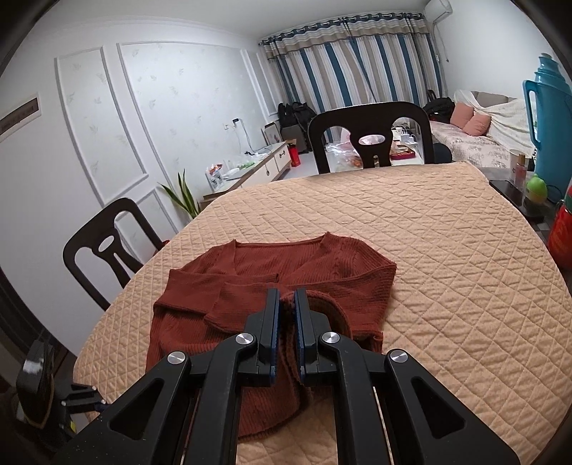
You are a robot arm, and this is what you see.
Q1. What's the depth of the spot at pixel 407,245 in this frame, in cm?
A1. 29.4

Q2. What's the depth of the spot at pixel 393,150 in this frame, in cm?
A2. 135.7

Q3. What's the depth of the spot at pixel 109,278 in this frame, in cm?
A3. 116.9

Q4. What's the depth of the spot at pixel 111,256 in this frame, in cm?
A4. 65.0

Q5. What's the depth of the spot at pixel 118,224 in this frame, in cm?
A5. 125.1

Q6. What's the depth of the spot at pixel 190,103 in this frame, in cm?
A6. 180.6

